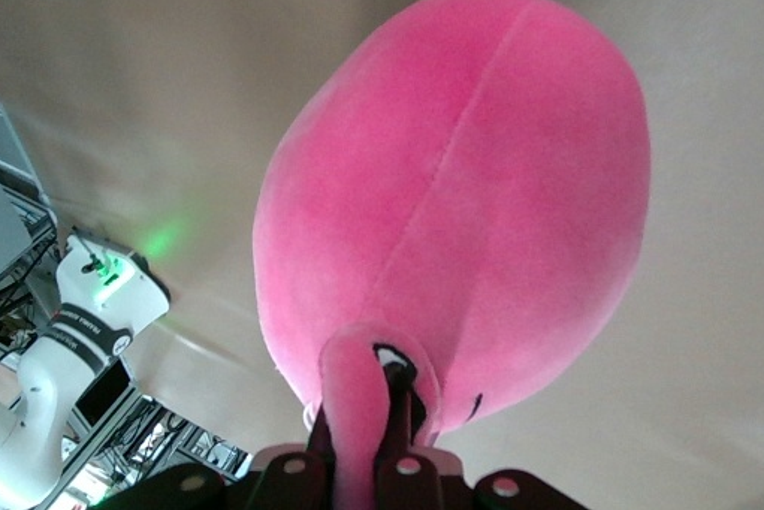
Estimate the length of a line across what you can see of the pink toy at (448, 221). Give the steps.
Real span ≈ 15.6 cm
Opposite edges: (293, 388), (614, 45)
Span in the image = sqrt((614 - 293)^2 + (388 - 45)^2) = 470 px
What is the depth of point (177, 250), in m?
0.930
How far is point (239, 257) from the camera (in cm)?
85.0
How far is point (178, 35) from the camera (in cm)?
57.5
